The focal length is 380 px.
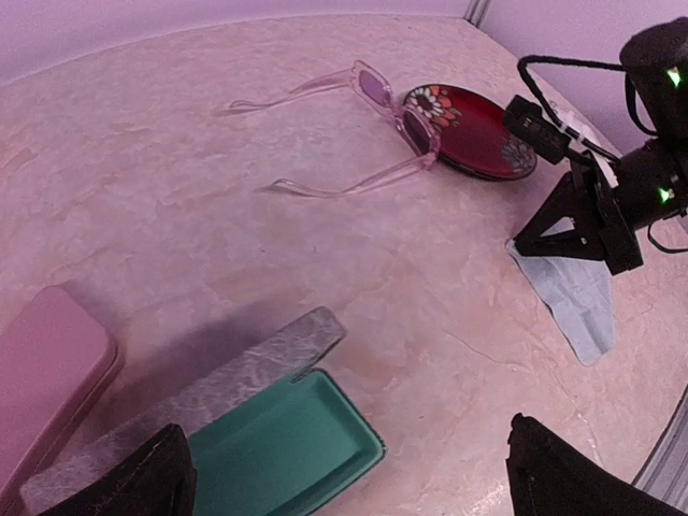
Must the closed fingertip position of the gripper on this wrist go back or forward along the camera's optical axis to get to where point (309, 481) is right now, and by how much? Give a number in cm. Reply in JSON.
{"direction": "forward", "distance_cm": 9.2}

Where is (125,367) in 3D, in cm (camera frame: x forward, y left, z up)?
(20.1, 13.6, -6.7)

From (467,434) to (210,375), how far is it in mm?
171

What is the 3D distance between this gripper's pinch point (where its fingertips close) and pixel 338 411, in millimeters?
118

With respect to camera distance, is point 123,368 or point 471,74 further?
point 471,74

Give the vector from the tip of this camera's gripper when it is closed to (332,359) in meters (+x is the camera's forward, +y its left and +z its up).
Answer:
(0.138, 0.009, -0.012)

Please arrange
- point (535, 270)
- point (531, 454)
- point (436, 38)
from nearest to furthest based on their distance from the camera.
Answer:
point (531, 454)
point (535, 270)
point (436, 38)

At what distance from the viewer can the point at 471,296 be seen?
27.9 cm

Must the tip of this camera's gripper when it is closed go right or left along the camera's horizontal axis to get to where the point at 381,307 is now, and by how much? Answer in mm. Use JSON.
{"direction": "right", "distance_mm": 24}

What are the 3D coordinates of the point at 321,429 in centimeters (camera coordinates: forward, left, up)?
(20.3, 1.3, -9.8)

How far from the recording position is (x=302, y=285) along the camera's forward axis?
25.7 cm

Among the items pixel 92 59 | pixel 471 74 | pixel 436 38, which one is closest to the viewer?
pixel 92 59

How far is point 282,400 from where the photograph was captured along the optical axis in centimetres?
20.6

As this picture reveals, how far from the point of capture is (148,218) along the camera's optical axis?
26.2cm

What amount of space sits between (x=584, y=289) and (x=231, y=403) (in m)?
0.318

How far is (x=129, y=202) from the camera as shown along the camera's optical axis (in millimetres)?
266

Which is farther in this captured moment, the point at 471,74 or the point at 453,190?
the point at 471,74

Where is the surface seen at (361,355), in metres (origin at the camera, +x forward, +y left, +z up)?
(0.238, -0.011, -0.062)

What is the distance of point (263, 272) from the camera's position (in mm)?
257

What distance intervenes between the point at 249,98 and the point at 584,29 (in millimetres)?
614

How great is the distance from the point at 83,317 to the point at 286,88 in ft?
1.014

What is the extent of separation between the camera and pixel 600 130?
56.2cm

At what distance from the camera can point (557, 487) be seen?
6.6 centimetres

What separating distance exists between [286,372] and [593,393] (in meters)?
0.258

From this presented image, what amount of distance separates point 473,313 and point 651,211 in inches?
6.17

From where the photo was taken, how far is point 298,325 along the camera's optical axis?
0.500 ft

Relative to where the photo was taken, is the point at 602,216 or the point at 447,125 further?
the point at 447,125
